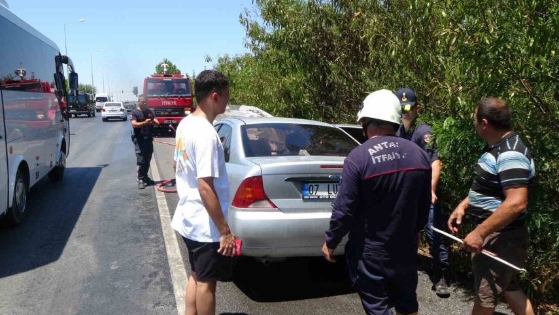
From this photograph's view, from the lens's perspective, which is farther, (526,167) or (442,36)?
(442,36)

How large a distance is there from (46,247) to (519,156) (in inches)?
207

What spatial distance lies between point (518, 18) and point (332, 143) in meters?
2.13

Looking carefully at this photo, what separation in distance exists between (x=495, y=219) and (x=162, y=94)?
64.6ft

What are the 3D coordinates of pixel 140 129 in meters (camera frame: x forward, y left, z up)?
(9.26, 2.74, 0.56)

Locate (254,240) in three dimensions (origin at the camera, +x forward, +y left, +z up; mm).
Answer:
(4039, 220, -710)

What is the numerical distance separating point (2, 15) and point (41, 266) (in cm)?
383

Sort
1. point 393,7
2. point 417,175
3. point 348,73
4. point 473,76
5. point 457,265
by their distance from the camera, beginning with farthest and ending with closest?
point 348,73 → point 393,7 → point 457,265 → point 473,76 → point 417,175

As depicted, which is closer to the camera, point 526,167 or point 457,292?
point 526,167

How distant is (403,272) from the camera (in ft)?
8.62

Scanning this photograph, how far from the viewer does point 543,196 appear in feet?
11.7

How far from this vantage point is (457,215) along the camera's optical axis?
136 inches

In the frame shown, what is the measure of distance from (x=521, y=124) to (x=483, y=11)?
0.98 meters

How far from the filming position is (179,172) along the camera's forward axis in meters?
3.00

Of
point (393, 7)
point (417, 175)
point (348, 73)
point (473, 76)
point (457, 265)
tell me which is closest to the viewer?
point (417, 175)

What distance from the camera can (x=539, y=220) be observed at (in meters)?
3.50

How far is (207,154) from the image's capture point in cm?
276

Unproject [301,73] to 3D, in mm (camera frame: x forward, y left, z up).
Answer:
(10018, -460, 1798)

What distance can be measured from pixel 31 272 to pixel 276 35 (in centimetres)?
637

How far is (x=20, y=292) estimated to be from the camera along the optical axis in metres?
4.41

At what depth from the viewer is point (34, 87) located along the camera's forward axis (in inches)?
310

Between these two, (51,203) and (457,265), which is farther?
(51,203)

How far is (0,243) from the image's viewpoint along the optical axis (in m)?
5.88
